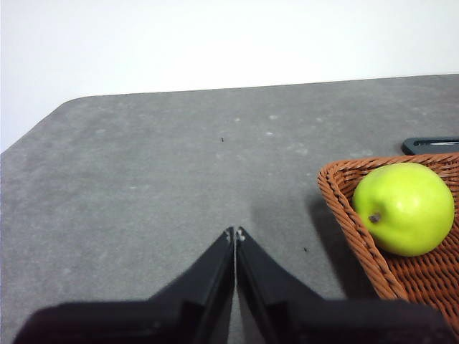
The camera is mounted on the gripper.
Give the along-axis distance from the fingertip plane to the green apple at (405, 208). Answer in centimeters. about 10.4 centimeters
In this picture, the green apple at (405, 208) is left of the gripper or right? right
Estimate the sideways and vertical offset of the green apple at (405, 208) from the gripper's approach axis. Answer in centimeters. 12.0 centimeters right, 3.5 centimeters down
